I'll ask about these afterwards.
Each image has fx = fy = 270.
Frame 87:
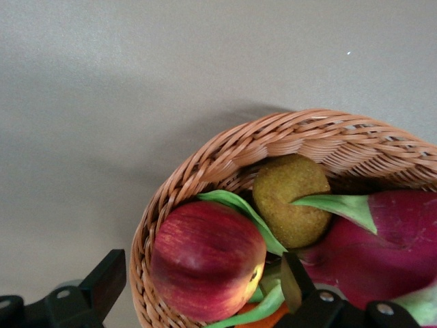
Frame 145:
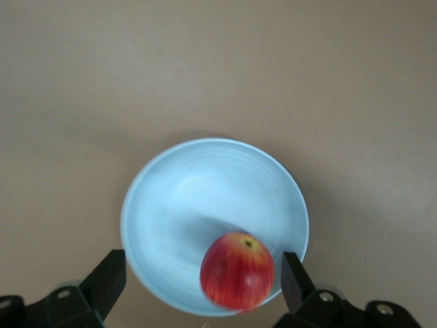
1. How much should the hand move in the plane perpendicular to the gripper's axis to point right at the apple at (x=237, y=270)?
2.6 cm right, 4.2 cm down
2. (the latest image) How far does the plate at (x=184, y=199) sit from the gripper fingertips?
13.7 cm
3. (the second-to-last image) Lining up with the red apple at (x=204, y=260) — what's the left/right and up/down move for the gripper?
0.2 cm right, 1.3 cm up
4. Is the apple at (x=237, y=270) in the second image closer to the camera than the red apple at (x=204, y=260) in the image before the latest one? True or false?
false
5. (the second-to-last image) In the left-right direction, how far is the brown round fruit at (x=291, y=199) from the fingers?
5.7 cm right
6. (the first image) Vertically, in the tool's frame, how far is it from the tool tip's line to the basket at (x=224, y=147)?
7.4 cm up
